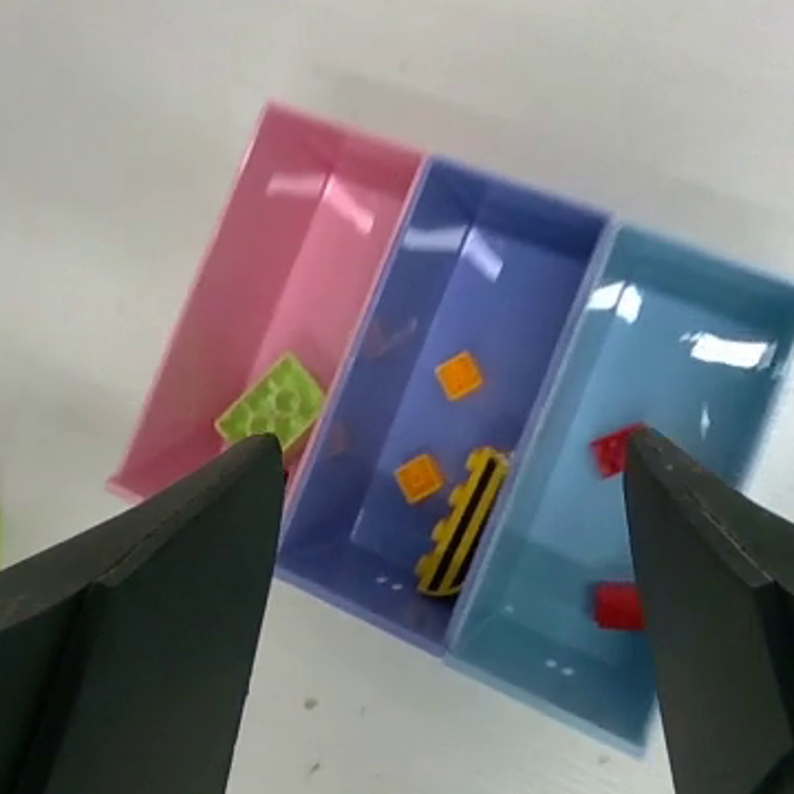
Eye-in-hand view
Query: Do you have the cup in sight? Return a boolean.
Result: false
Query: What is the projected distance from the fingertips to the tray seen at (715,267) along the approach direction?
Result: 13.7 centimeters
